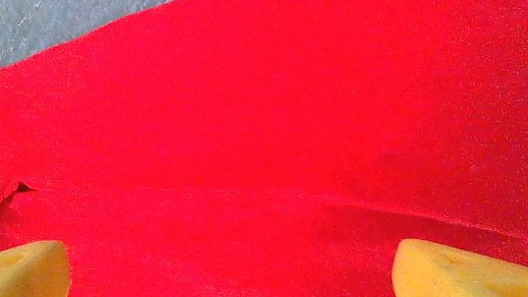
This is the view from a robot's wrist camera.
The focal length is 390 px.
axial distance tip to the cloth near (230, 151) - 9 cm
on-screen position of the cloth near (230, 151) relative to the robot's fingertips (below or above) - above
